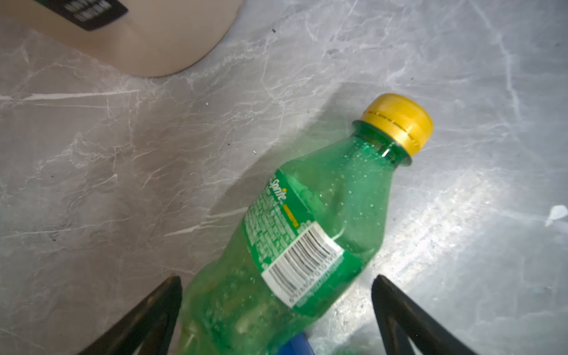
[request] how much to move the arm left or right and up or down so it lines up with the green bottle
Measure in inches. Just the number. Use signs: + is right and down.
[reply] (0.5, -1.3)
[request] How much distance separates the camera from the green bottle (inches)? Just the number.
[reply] 3.0
